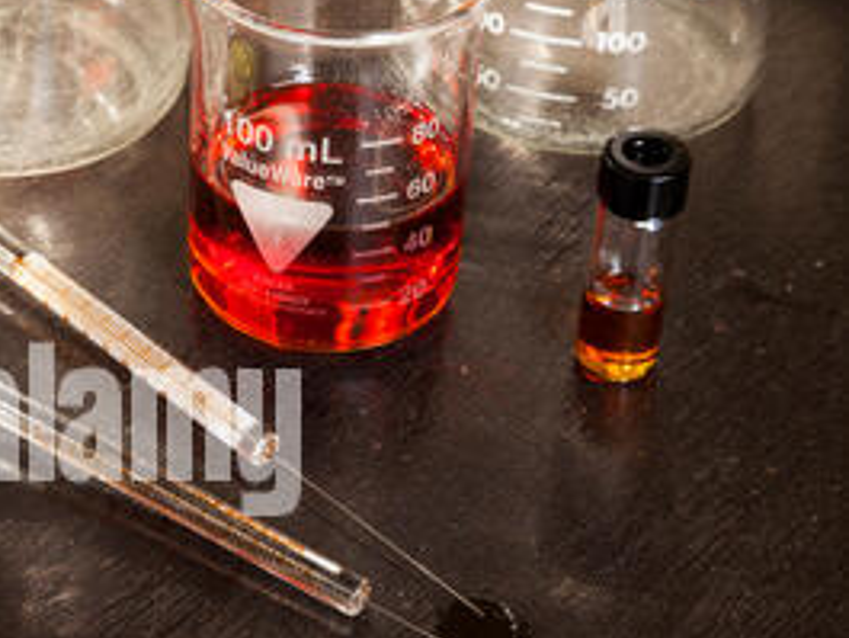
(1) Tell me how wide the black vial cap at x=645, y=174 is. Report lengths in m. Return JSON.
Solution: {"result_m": 0.013}
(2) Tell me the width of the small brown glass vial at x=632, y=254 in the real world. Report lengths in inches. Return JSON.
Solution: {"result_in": 0.4}
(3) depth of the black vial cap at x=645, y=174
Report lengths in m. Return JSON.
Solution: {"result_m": 0.479}
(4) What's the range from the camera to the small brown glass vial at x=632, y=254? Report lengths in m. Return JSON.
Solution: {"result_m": 0.500}
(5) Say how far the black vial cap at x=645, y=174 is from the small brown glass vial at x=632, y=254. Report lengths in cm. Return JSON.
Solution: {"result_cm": 2.3}
